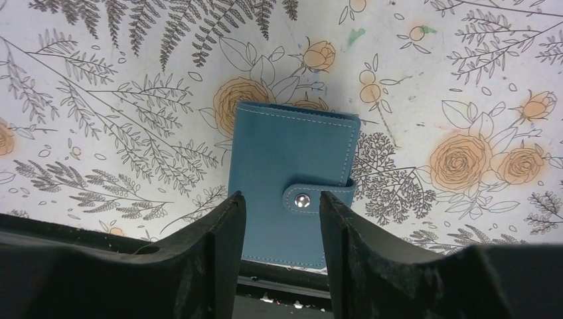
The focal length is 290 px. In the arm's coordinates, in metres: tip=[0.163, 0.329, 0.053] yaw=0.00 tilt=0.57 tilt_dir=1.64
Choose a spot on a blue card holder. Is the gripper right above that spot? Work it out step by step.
Blue card holder: pixel (294, 142)
Going straight down, the gripper lands at: (285, 178)
Gap right in the image ~ 0.006 m
Gap up in the image ~ 0.022 m
Image right, in the arm's axes = (cos(yaw), sin(yaw)) = (cos(0.00), sin(0.00)) = (1.000, 0.000)
Image up, in the arm's axes = (-sin(yaw), cos(yaw)) = (0.000, 1.000)
Move = gap right * image right + gap up * image up = 0.006 * (1.000, 0.000) + 0.022 * (0.000, 1.000) = (0.006, 0.022) m
Target = tip + move = (0.163, 0.329) + (0.006, 0.022) = (0.169, 0.351) m
Distance to move = sqrt(0.006**2 + 0.022**2) = 0.023 m
Lined up (within 0.02 m)? 0.023 >= 0.02, so no
